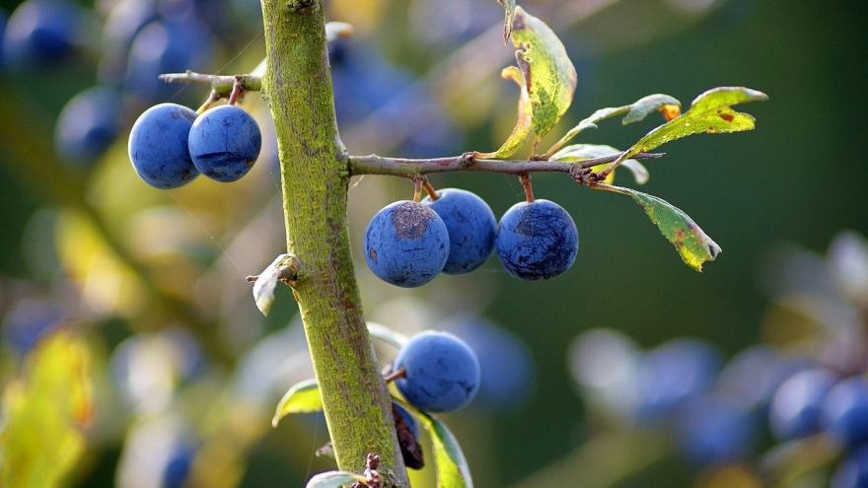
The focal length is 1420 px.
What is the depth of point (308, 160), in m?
0.202
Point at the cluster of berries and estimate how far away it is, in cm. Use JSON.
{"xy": [469, 238], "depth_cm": 23.3}
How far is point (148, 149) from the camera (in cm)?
22.7
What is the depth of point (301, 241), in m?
0.204
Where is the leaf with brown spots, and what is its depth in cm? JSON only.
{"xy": [704, 118], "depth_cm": 21.2}
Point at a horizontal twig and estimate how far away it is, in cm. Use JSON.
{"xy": [470, 165], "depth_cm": 20.7}
